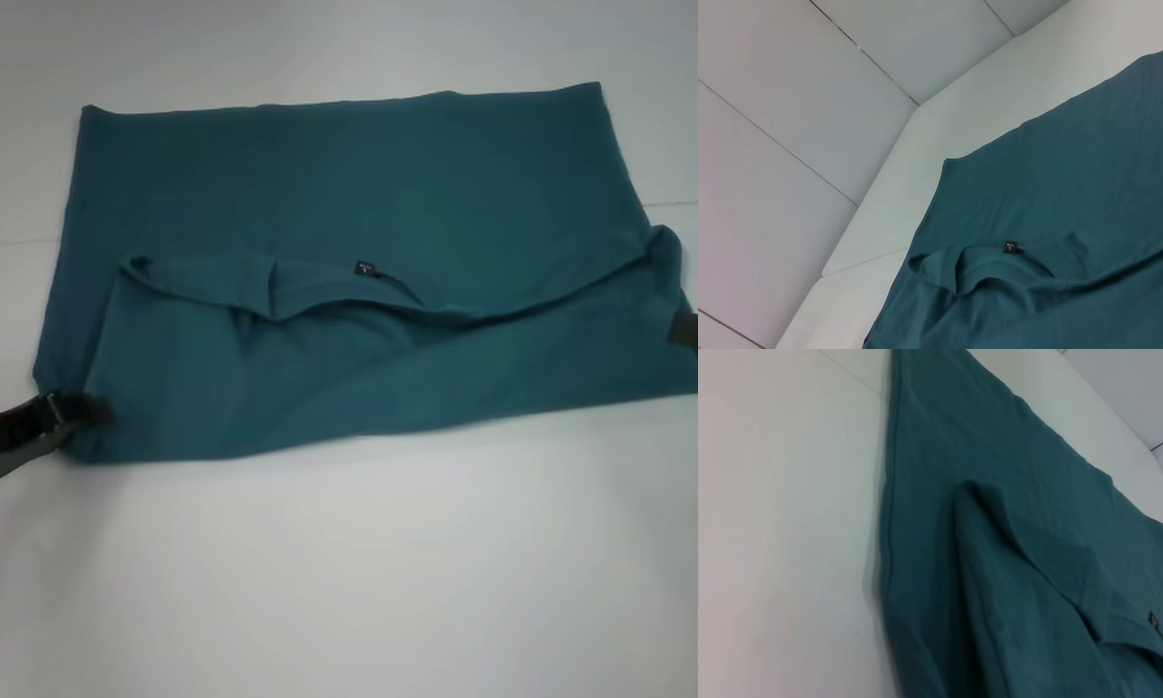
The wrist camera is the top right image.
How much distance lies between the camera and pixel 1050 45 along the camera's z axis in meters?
0.835

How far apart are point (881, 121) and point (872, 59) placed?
0.593ft

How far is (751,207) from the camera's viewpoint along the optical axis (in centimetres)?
97.2

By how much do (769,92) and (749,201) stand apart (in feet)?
0.900

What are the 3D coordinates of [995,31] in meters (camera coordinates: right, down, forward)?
(0.143, -0.343, 1.046)

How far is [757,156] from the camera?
1.013 metres

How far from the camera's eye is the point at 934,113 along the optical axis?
1.150 metres

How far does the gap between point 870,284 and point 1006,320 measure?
0.353 m

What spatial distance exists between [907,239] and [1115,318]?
43.9cm

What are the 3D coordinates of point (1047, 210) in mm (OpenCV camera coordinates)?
(128, 39, 500)

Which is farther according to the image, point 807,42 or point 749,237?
point 807,42

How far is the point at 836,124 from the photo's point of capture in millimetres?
1157

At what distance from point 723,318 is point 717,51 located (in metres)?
0.588

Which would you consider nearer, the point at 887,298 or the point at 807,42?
the point at 887,298

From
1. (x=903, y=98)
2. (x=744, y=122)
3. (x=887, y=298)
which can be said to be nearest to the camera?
(x=887, y=298)

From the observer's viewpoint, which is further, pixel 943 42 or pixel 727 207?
pixel 943 42

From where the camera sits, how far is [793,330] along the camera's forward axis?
87.1 centimetres

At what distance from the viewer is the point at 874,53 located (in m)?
1.245

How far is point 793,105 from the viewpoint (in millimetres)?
1097

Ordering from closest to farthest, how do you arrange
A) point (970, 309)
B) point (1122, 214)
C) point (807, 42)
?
point (1122, 214) → point (970, 309) → point (807, 42)

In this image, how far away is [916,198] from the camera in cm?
84.1

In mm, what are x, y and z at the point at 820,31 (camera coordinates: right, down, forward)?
(-308, -385, 1188)

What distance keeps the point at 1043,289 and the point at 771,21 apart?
3.248ft
